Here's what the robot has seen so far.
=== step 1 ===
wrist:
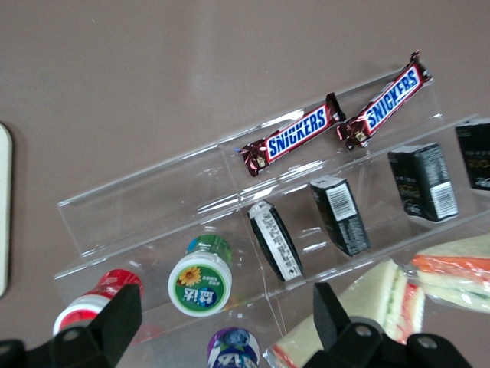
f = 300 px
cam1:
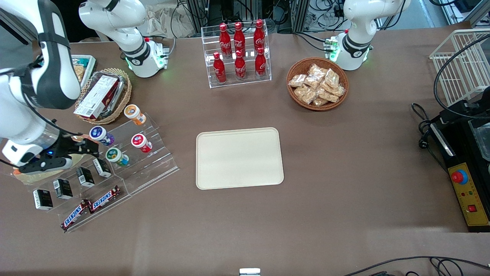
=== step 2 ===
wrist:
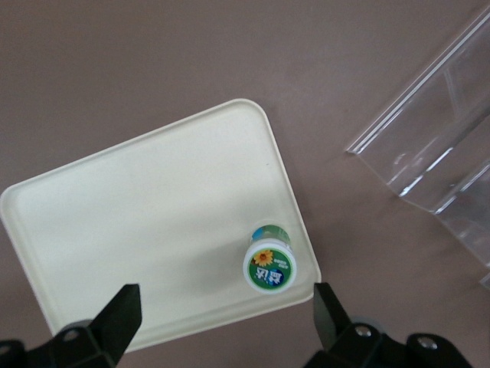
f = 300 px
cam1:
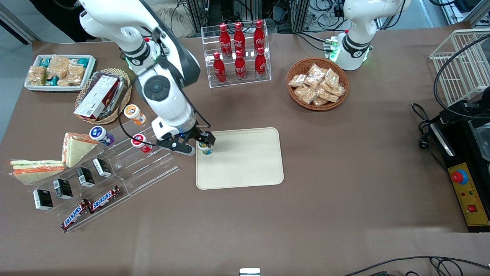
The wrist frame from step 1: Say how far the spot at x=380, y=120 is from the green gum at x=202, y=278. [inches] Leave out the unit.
11.0
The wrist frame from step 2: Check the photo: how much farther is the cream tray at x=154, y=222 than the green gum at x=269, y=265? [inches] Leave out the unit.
3.4
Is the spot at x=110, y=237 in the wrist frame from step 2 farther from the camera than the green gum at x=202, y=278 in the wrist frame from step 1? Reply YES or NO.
YES
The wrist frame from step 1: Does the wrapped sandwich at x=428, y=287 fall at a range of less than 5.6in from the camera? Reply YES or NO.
NO
